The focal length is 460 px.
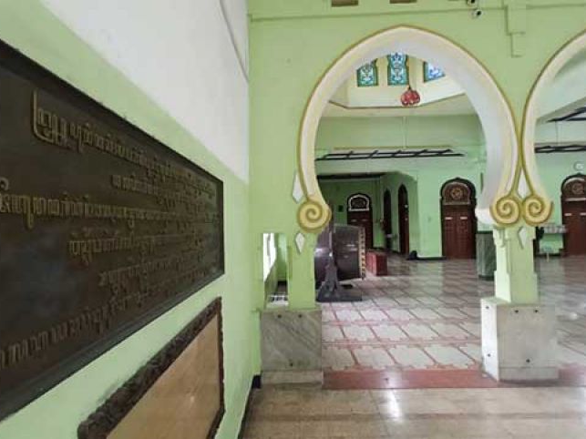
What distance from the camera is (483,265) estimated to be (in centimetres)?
1087

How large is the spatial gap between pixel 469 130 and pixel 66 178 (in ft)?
33.2

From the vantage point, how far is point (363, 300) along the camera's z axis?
27.6 ft

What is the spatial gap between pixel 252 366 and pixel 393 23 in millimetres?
3204

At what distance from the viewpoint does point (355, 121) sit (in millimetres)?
9651

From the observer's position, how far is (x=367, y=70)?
905 cm

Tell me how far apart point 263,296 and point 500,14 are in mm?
3225

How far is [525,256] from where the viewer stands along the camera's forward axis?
3917 mm

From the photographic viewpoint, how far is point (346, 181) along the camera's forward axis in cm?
2067

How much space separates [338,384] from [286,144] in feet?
7.03

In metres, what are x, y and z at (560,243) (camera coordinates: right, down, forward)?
(9.39, 0.85, 15.78)

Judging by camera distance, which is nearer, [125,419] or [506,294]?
[125,419]

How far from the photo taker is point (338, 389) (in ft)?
12.6

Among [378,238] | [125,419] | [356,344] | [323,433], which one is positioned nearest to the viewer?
[125,419]

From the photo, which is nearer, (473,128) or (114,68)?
(114,68)

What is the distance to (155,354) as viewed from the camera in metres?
1.29

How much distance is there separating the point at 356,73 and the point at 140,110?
8.40 meters

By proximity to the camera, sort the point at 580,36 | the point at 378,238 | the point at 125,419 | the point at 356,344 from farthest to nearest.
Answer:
1. the point at 378,238
2. the point at 356,344
3. the point at 580,36
4. the point at 125,419

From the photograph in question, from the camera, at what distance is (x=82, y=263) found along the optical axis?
869mm

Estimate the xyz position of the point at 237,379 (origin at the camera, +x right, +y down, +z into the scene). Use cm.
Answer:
(-36, 103, 297)

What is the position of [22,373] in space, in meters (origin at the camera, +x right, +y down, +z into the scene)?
(-0.39, 0.22, 0.67)

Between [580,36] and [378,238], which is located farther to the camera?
[378,238]

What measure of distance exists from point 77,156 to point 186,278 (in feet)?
2.79
